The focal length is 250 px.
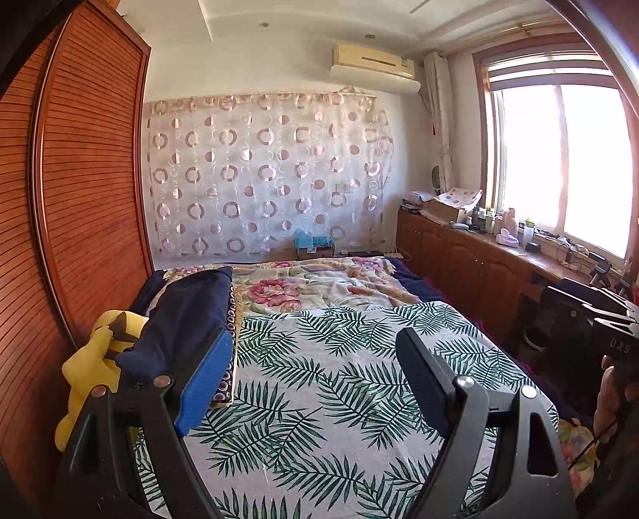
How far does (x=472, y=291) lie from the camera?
1412 mm

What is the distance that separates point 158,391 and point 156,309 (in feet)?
1.44

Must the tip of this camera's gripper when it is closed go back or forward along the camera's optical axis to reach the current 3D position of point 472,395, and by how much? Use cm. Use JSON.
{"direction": "back", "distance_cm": 6.7}

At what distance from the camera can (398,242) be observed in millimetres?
2315

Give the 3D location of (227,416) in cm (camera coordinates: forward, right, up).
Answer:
(28.5, -12.0, -20.5)

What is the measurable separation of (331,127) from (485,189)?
1.38 m

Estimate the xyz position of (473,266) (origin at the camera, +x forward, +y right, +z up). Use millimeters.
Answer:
(1402, 1060, 20)

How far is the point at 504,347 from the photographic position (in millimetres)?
1139

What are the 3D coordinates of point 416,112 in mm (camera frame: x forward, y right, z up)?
(1922, 1008, 1535)

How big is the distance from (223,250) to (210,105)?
126.8 centimetres

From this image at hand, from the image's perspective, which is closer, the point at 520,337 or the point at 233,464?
the point at 233,464

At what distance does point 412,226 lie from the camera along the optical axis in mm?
2066

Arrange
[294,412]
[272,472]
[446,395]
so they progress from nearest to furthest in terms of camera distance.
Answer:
[446,395] < [272,472] < [294,412]

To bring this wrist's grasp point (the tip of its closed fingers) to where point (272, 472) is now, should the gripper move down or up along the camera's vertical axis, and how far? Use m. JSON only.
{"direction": "down", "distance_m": 0.201}

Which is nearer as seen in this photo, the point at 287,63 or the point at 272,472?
the point at 272,472

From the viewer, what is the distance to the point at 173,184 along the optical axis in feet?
5.67

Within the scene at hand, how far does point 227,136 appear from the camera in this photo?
1.70 metres

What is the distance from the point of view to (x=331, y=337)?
1.532ft

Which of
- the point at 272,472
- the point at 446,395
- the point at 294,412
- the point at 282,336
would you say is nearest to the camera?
the point at 446,395

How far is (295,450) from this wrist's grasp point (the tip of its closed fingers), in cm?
22.1

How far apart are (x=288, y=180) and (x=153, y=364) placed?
1.86 m

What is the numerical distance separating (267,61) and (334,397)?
2.34m

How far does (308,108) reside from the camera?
174.8 centimetres

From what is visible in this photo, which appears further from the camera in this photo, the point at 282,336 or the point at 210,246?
the point at 210,246

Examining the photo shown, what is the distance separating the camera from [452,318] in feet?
1.67

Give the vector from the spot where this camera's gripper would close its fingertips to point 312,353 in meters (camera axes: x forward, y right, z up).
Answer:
(0.293, -0.001, -0.116)

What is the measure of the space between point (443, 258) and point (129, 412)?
1953 millimetres
